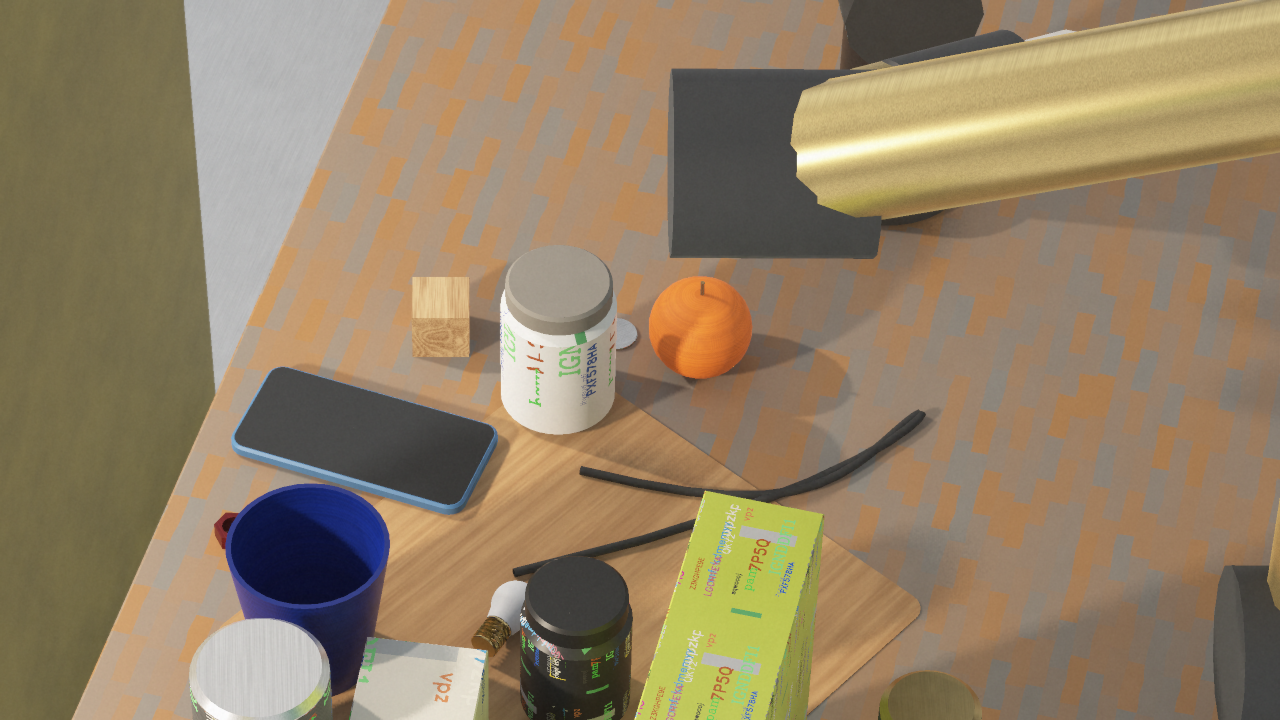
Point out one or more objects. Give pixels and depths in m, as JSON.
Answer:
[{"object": "cup", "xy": [313, 567], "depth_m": 2.236}, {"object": "jar", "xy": [575, 642], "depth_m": 2.141}]

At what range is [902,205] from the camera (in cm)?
193.6

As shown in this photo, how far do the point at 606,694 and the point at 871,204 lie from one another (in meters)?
0.38

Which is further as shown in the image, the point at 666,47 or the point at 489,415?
the point at 666,47

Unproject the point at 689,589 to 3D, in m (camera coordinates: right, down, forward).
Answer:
(0.025, 0.115, 1.998)

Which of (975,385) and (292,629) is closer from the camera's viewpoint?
(292,629)

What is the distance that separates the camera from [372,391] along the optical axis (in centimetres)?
236.8

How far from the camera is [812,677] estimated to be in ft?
7.34

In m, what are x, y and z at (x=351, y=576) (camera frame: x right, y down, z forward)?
(-0.161, 0.121, 2.231)

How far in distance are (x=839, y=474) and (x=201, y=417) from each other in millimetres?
1088

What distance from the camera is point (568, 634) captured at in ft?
7.01

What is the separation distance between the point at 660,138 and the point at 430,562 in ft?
1.24

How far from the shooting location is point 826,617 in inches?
89.31

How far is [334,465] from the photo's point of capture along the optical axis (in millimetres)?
2327

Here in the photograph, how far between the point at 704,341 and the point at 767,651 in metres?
0.41

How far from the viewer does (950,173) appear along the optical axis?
6.263 ft

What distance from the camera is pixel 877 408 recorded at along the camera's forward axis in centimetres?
238.0

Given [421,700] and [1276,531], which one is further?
[421,700]
